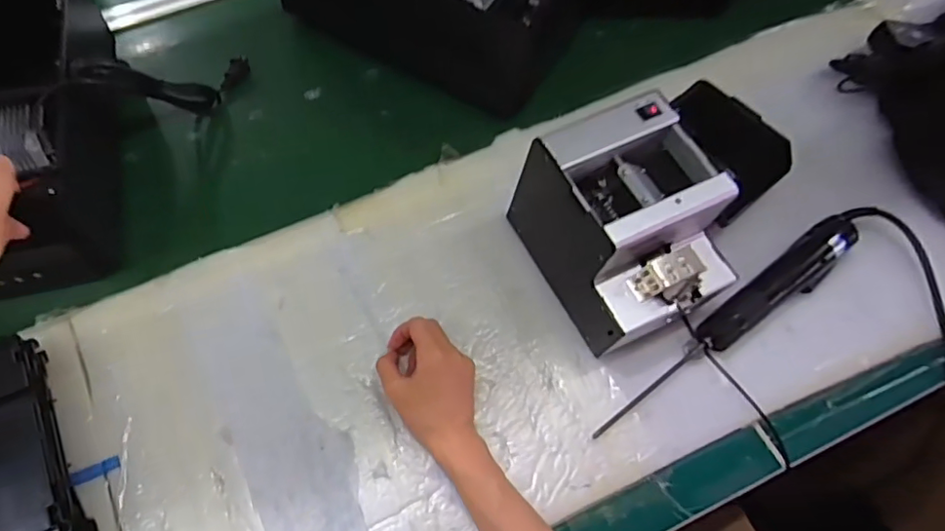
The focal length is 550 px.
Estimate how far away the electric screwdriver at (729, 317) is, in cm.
54.3
